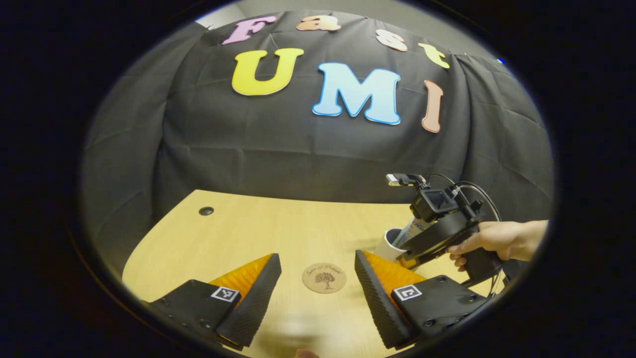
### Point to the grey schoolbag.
This photo doesn't show any grey schoolbag.

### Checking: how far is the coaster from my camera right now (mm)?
The camera is 303 mm from the coaster.

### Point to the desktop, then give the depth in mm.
(278, 229), 465 mm

